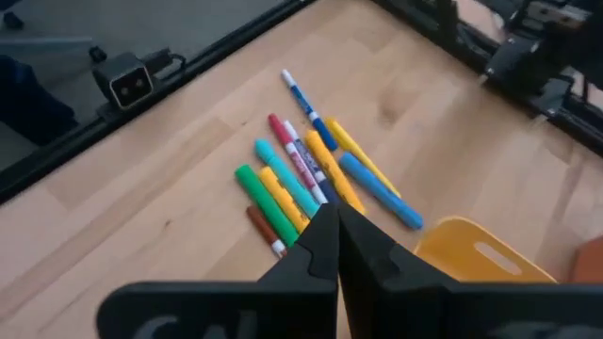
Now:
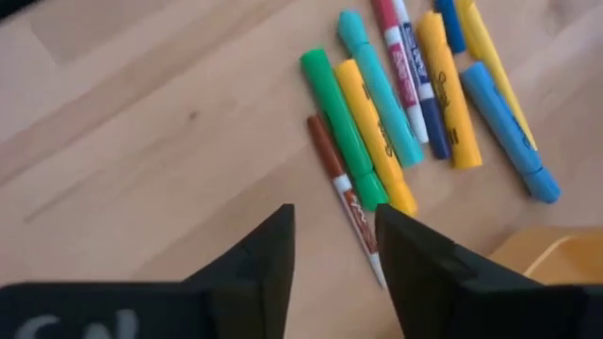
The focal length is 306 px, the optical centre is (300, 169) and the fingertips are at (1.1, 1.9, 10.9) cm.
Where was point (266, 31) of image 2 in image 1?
[209, 161]
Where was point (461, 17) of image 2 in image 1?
[330, 130]
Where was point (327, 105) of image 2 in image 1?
[258, 198]
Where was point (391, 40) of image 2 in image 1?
[290, 151]
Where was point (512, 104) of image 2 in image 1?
[375, 172]
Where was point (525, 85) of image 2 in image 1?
[381, 160]
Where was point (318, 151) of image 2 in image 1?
[257, 228]
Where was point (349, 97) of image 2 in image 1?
[270, 189]
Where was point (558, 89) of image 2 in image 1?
[402, 158]
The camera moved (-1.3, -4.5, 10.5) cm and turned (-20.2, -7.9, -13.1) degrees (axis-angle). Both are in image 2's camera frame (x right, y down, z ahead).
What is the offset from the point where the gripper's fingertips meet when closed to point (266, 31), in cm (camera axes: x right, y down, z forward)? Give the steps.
Same point in image 1: (209, 161)
Lens distortion: small
With the camera's turn undone = (209, 161) rotated by (20.2, 7.9, 13.1) degrees = (265, 33)
Shift in y = 33 - 31 = 2 px, too small to triangulate
Depth ~ 23.1 cm
Right of the camera = (x - centre x) * depth / focal length = (266 - 300) * 23.1 / 306 = -2.6 cm
Down from the camera = (y - centre y) * depth / focal length = (31 - 169) * 23.1 / 306 = -10.4 cm
Offset = (right, down, depth) - fingertips = (-2.6, -10.4, 23.1) - (1.1, 1.9, 10.9) = (-3.7, -12.3, 12.2) cm
Would the fingertips close on that exact spot? no
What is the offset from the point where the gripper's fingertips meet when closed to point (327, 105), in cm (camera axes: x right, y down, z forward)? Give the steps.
Same point in image 1: (258, 198)
Lens distortion: small
With the camera's turn undone = (258, 198) rotated by (20.2, 7.9, 13.1) degrees = (307, 83)
Shift in y = 83 - 105 = -22 px
Pixels from centre = 83 - 169 = -86 px
Depth = (focal length * move down - pixels from centre * move ahead) / shift = (306 * (-4.5) - (-86) * 10.5) / (-22) = (-1377 - (-903)) / (-22) = -474 / (-22) = 21.5 cm
Right of the camera = (x - centre x) * depth / focal length = (327 - 300) * 21.5 / 306 = 1.9 cm
Down from the camera = (y - centre y) * depth / focal length = (105 - 169) * 21.5 / 306 = -4.5 cm
Offset = (right, down, depth) - fingertips = (1.9, -4.5, 21.5) - (1.1, 1.9, 10.9) = (0.8, -6.4, 10.6) cm
Would the fingertips close on that exact spot? no
